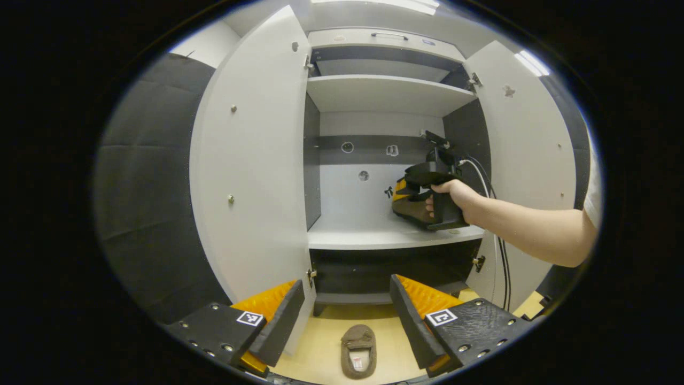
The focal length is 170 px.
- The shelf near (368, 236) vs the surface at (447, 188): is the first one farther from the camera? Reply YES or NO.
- YES
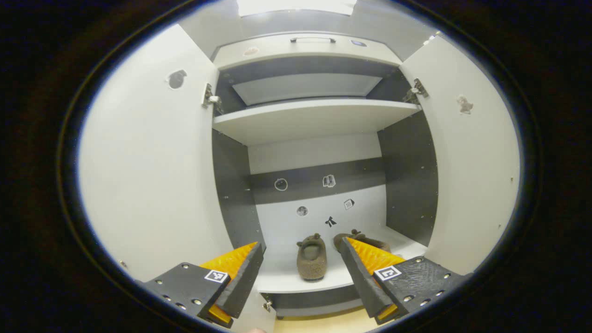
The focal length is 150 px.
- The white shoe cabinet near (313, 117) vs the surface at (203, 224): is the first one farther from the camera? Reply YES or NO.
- YES
